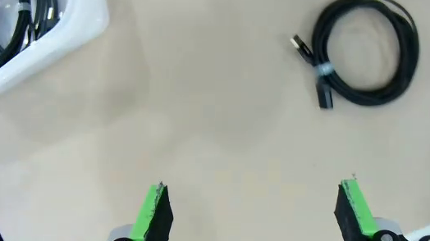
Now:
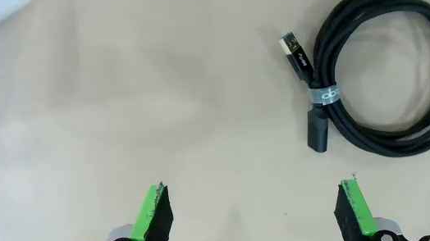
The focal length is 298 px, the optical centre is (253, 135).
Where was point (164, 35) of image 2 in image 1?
[213, 48]
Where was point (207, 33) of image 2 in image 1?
[242, 43]
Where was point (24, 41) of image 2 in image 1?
[95, 65]
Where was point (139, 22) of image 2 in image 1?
[194, 41]
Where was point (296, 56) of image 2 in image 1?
[302, 48]
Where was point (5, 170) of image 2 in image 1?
[71, 179]
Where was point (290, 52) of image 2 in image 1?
[298, 46]
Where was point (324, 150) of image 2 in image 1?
[331, 106]
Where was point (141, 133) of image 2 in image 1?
[202, 119]
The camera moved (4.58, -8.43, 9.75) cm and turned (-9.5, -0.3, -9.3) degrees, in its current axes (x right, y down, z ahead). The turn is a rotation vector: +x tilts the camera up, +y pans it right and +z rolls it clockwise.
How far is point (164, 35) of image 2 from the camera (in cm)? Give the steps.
Same point in image 1: (213, 48)
Lens distortion: too large to triangulate
Estimated depth: about 21.6 cm
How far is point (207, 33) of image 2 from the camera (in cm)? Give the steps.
Same point in image 1: (242, 43)
Lens distortion: too large to triangulate
Estimated depth: about 21.4 cm
